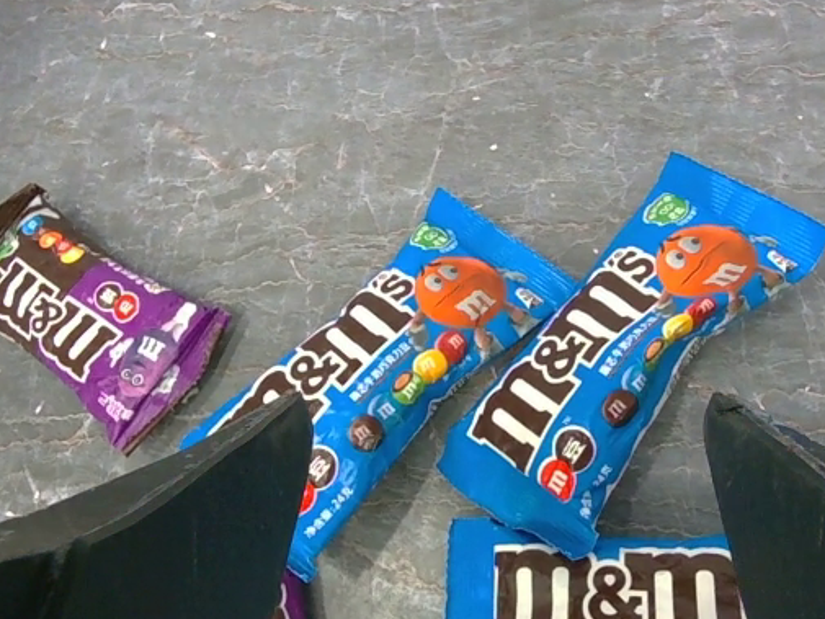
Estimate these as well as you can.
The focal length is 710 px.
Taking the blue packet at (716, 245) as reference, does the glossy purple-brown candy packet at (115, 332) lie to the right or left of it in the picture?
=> left
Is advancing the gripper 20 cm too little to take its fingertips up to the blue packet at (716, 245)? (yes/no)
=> no
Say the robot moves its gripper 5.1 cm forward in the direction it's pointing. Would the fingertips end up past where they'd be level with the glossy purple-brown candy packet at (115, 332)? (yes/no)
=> no
